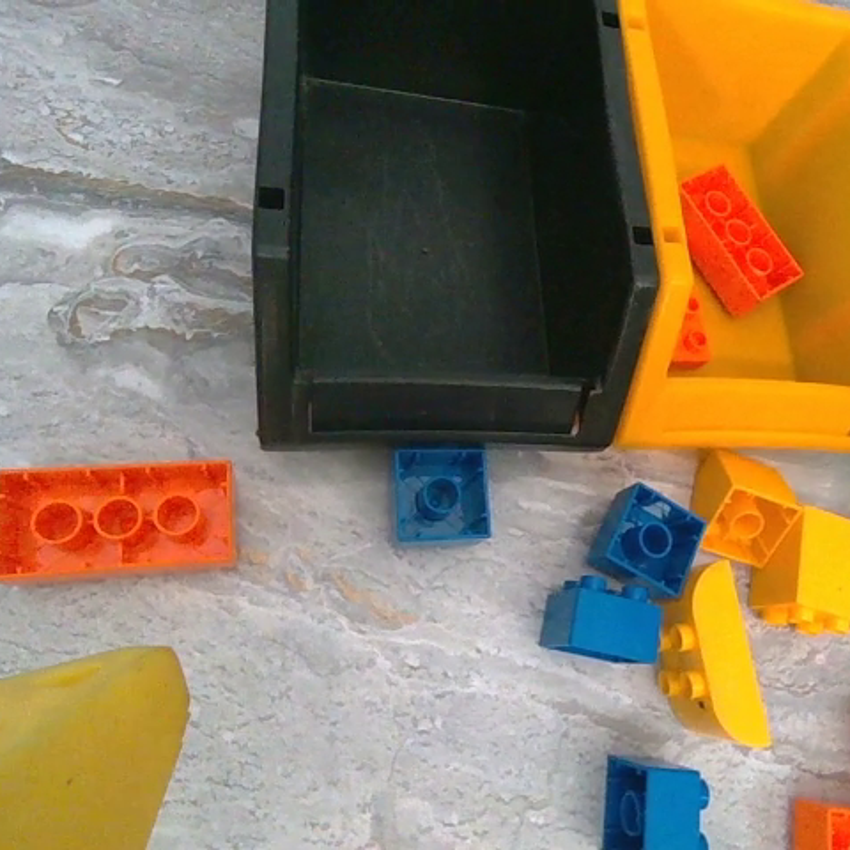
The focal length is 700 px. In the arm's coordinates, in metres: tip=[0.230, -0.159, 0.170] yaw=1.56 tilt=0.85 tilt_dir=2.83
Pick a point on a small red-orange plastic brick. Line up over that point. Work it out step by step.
Small red-orange plastic brick: pixel (69, 523)
Spot straight below the gripper: (385, 684)
Error right in the image ≈ -0.098 m
Error up in the image ≈ 0.045 m
Image right, in the arm's axes = (cos(yaw), sin(yaw)) = (cos(1.56), sin(1.56)) = (0.011, 1.000)
Image up, in the arm's axes = (-sin(yaw), cos(yaw)) = (-1.000, 0.011)
Move = error right × image right + error up × image up = -0.098 × (0.011, 1.000) + 0.045 × (-1.000, 0.011) = (-0.046, -0.098) m
Goal = tip + move = (0.230, -0.159) + (-0.046, -0.098) = (0.184, -0.257) m
Length of the move = √((-0.046)² + (-0.098)²) = 0.108 m
Already lined up (within 0.02 m)? 0.108 ≥ 0.02, so no
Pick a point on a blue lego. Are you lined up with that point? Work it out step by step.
Blue lego: pixel (647, 540)
Spot straight below the gripper: (385, 684)
Error right in the image ≈ 0.092 m
Error up in the image ≈ 0.051 m
Image right, in the arm's axes = (cos(yaw), sin(yaw)) = (cos(1.56), sin(1.56)) = (0.011, 1.000)
Image up, in the arm's axes = (-sin(yaw), cos(yaw)) = (-1.000, 0.011)
Move = error right × image right + error up × image up = 0.092 × (0.011, 1.000) + 0.051 × (-1.000, 0.011) = (-0.050, 0.093) m
Goal = tip + move = (0.230, -0.159) + (-0.050, 0.093) = (0.180, -0.066) m
Length of the move = √((-0.050)² + 0.093²) = 0.106 m
Lined up (within 0.02 m)? 0.106 ≥ 0.02, so no
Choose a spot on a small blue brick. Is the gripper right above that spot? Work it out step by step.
Small blue brick: pixel (656, 797)
Spot straight below the gripper: (385, 684)
Error right in the image ≈ 0.083 m
Error up in the image ≈ -0.034 m
Image right, in the arm's axes = (cos(yaw), sin(yaw)) = (cos(1.56), sin(1.56)) = (0.011, 1.000)
Image up, in the arm's axes = (-sin(yaw), cos(yaw)) = (-1.000, 0.011)
Move = error right × image right + error up × image up = 0.083 × (0.011, 1.000) + (-0.034) × (-1.000, 0.011) = (0.035, 0.083) m
Goal = tip + move = (0.230, -0.159) + (0.035, 0.083) = (0.265, -0.076) m
Length of the move = √(0.035² + 0.083²) = 0.090 m
Lined up (within 0.02 m)? 0.090 ≥ 0.02, so no
